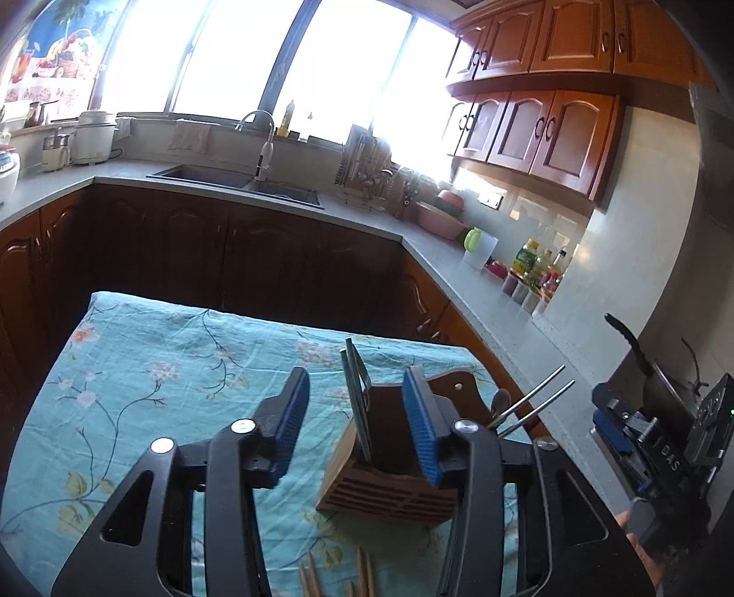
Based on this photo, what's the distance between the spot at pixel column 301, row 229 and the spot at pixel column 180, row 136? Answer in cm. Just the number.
99.9
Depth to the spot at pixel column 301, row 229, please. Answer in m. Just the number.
1.089
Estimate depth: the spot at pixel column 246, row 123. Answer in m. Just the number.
1.254
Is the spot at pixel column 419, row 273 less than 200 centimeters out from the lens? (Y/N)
Y
